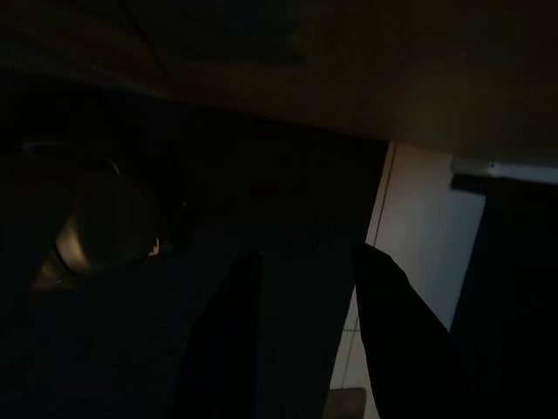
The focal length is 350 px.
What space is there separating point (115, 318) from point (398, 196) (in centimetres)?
59.3

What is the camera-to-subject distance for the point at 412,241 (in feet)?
2.48

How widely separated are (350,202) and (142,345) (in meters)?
0.48

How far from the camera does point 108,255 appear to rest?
0.27m

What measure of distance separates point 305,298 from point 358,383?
0.27m

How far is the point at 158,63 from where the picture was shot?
9.95 inches

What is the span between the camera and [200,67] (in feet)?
0.81

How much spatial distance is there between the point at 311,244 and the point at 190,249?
0.760 feet

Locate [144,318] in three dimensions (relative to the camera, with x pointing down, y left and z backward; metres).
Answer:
(0.212, 0.249, -0.653)

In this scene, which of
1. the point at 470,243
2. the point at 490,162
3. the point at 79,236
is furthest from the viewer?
the point at 470,243

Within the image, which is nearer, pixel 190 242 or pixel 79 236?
pixel 79 236

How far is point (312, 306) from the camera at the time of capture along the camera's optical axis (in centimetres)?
72.8

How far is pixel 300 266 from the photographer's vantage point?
70.0cm

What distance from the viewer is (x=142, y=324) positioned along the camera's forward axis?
2.150ft

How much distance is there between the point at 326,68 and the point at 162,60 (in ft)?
0.38

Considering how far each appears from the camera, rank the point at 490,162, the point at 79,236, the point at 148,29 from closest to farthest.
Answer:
1. the point at 148,29
2. the point at 79,236
3. the point at 490,162

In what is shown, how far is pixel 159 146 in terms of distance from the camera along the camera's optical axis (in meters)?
0.58

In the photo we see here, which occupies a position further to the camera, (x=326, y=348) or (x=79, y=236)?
(x=326, y=348)

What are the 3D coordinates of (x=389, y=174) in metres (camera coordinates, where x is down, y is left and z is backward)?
(-0.059, -0.221, -0.705)

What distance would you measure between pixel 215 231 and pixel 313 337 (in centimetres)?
31.5

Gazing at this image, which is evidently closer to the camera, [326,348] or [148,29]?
[148,29]

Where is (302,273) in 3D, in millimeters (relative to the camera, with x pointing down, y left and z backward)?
(139, -47, -705)

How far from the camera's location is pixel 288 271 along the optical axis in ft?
2.29
